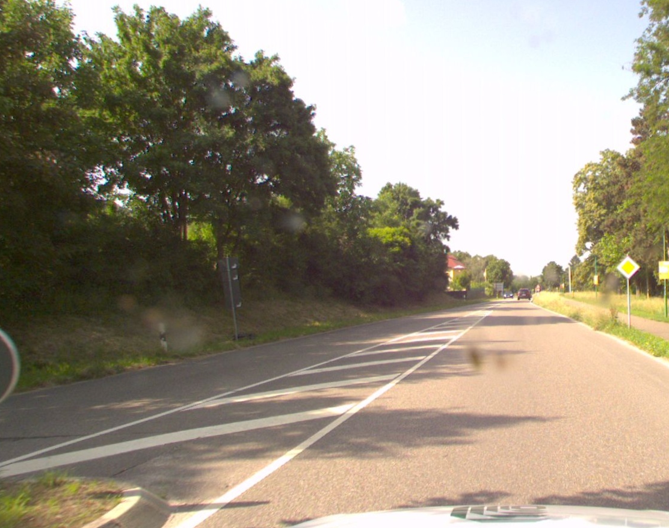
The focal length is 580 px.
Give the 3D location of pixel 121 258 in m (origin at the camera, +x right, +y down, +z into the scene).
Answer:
(-7.38, -0.16, 24.32)

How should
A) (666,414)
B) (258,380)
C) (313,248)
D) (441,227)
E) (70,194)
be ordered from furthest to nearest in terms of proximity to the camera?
(441,227), (313,248), (70,194), (258,380), (666,414)

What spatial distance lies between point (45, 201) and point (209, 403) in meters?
12.4

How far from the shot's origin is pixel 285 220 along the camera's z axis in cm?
3073

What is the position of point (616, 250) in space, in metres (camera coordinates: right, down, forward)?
(28.26, -1.46, 54.16)

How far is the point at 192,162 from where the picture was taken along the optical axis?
30248 millimetres

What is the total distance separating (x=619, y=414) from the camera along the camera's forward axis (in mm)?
6423

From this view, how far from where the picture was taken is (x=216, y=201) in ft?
96.3

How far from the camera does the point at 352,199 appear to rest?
1713 inches

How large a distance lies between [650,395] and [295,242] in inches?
1135

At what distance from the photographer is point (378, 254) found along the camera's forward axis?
42.2 meters

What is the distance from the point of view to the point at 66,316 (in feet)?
67.3

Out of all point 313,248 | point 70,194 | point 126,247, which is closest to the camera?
point 70,194

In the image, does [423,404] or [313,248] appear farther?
[313,248]

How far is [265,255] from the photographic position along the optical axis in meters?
35.5

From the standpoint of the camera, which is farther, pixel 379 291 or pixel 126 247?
pixel 379 291

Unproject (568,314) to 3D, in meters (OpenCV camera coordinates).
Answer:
(13.36, 2.83, 31.28)

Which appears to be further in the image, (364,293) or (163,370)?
(364,293)

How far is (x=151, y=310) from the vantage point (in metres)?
24.3

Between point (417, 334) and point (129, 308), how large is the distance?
10.3 m

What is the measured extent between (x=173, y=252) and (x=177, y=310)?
2503 millimetres

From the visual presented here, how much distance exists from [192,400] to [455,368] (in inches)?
184

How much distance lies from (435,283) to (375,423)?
6369cm
